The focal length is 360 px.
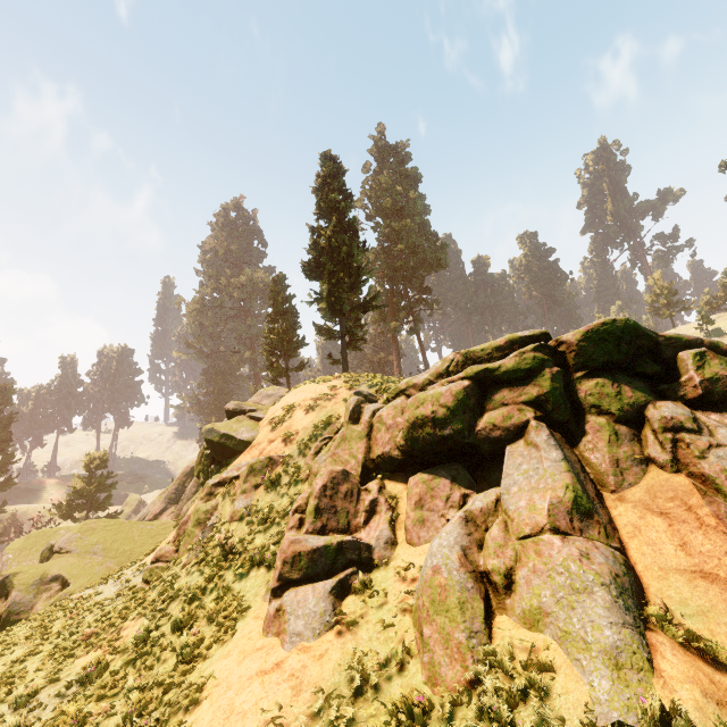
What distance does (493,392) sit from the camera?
959cm

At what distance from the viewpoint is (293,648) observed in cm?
676

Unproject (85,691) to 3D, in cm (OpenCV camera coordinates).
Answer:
(-686, 809, 898)

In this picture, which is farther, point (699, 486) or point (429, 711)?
point (699, 486)

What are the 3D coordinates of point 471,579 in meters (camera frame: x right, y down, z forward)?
(1.84, 3.68, 6.18)

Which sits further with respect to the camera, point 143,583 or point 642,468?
point 143,583

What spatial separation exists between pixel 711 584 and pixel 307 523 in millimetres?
7985

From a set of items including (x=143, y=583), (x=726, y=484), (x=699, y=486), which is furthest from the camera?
(x=143, y=583)

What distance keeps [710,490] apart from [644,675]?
3827 millimetres

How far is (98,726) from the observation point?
7828 millimetres

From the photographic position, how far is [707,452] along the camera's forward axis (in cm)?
659

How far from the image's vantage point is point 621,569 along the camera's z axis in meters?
5.57

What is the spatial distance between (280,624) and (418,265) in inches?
1894

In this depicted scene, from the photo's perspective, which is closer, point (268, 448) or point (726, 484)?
point (726, 484)

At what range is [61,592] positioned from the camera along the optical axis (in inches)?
664

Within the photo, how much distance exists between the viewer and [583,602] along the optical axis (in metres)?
4.93

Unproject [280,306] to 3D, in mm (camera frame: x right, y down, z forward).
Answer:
(-8965, -6160, 39031)

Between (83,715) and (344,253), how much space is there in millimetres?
22272

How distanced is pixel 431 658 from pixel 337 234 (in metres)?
22.3

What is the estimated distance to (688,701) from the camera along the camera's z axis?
12.7 ft

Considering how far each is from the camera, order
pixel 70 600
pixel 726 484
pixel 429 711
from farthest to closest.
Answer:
pixel 70 600 > pixel 726 484 > pixel 429 711

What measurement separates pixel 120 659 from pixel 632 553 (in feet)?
40.9

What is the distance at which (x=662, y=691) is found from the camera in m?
3.99
